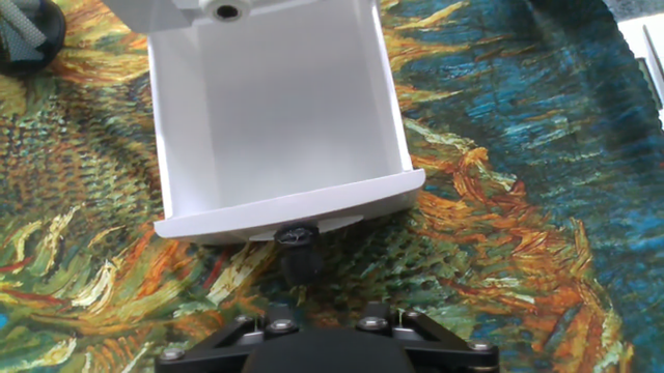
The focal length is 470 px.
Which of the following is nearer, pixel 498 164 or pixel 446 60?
pixel 498 164

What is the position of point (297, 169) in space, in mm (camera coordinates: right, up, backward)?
(-31, 10, -379)

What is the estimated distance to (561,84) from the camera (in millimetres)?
375

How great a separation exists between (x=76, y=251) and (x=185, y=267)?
0.310 ft

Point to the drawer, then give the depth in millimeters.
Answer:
(269, 114), 391 millimeters

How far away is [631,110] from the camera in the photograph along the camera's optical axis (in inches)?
14.15

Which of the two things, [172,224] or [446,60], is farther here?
[446,60]

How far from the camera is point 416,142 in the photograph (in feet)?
1.243

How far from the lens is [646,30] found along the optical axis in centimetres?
35.3

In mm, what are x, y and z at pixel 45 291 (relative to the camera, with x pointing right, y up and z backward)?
(-234, -89, -381)

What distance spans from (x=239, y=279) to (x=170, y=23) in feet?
0.627

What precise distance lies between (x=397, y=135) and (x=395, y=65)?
4.96 inches

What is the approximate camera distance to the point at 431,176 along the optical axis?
37.1 centimetres

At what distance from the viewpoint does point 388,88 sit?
29.7 cm

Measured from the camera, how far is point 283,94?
39.3cm

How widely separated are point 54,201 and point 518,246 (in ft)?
1.238

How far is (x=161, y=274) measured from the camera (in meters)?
0.372

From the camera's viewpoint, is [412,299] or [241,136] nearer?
[412,299]
